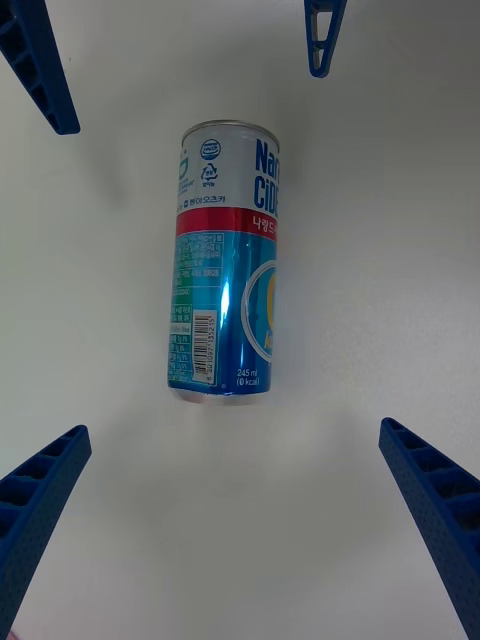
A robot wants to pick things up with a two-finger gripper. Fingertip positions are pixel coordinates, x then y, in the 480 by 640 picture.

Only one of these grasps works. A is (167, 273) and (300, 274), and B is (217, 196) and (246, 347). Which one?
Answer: A

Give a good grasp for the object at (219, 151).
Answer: [[168, 269], [299, 269]]

